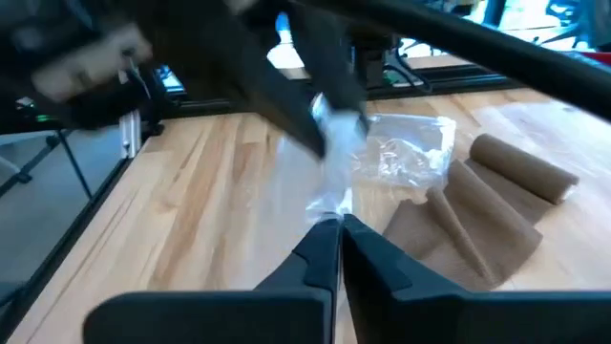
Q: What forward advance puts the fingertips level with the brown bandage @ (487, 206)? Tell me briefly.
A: Estimated 165 millimetres.
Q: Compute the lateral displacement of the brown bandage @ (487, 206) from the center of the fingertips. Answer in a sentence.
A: That's 156 millimetres to the right.
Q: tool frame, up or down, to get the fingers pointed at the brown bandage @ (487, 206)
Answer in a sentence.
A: Shift down.
